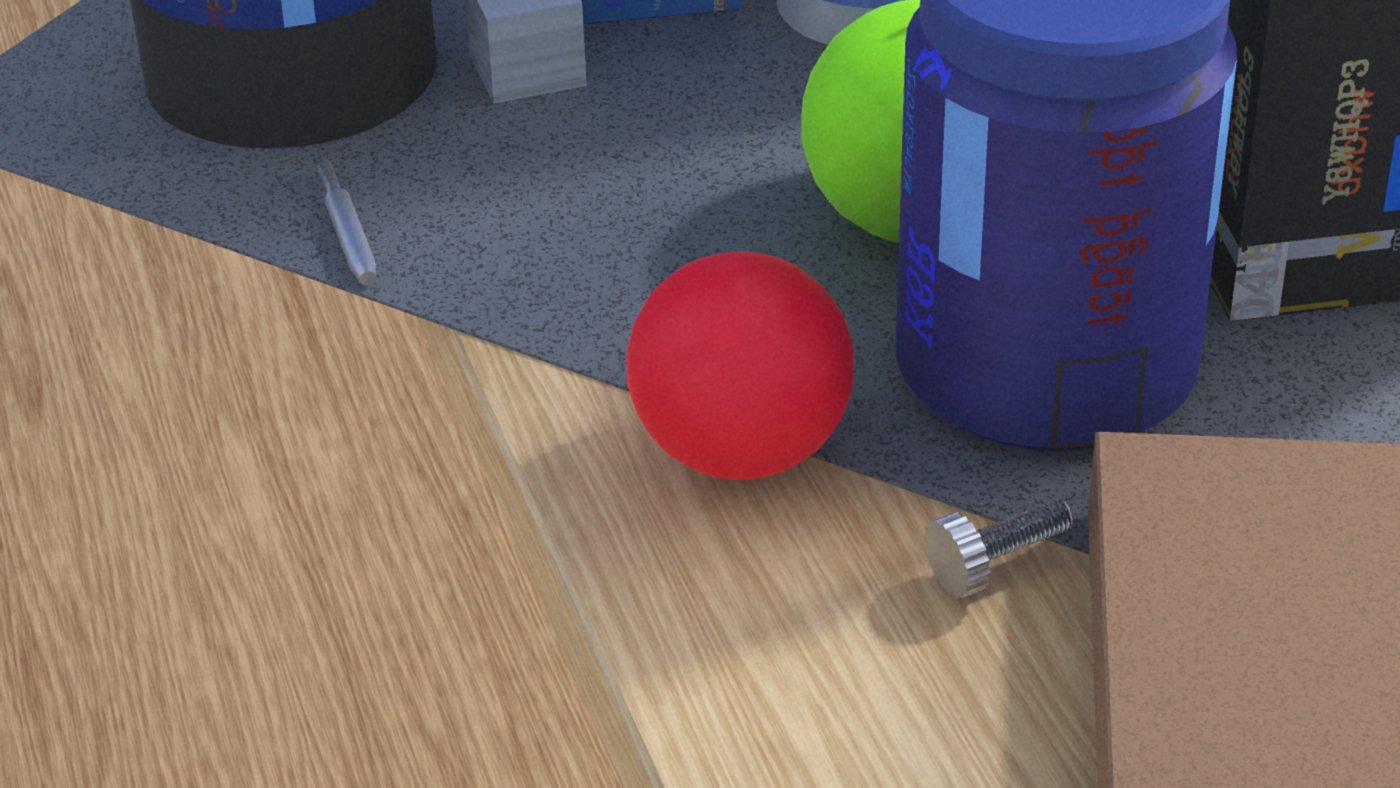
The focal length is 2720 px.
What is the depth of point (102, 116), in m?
0.804
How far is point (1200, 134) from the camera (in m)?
0.623
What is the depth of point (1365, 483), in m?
0.623
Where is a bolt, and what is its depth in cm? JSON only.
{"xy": [974, 549], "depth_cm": 62.2}
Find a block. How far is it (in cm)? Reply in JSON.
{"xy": [526, 46], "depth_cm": 79.7}
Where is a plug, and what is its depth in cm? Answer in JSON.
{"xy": [347, 226], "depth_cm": 74.4}
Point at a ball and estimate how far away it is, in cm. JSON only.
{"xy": [740, 365], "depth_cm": 63.2}
